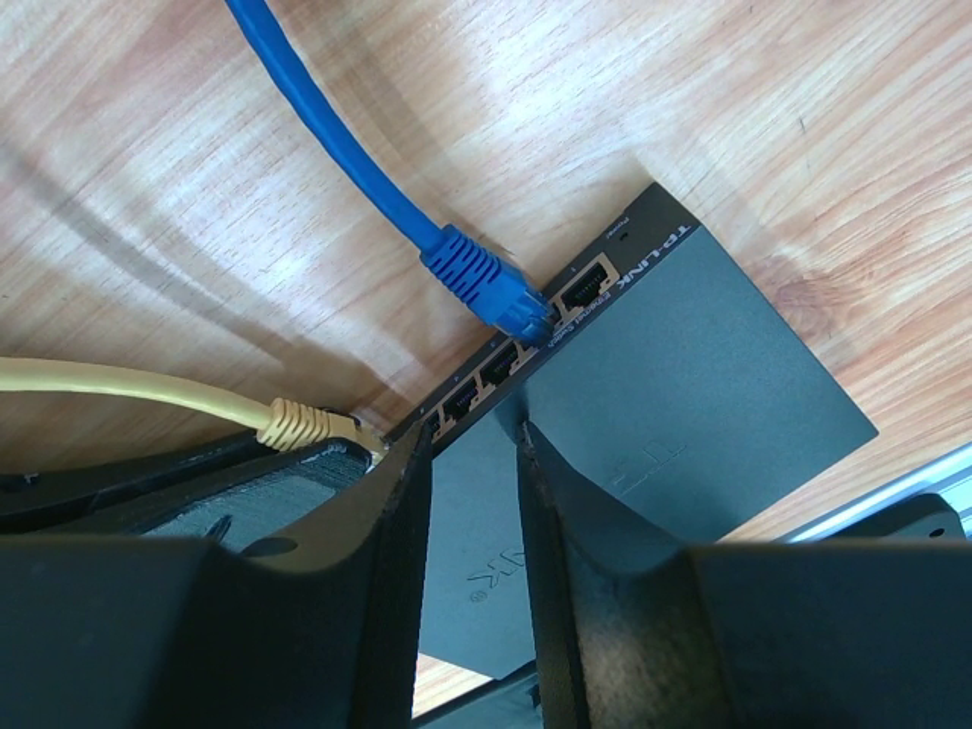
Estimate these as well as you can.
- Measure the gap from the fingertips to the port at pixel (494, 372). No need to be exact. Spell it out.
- Nineteen millimetres
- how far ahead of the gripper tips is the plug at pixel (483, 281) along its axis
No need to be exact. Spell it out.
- Eighteen millimetres
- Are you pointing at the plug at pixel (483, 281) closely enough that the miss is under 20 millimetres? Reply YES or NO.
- NO
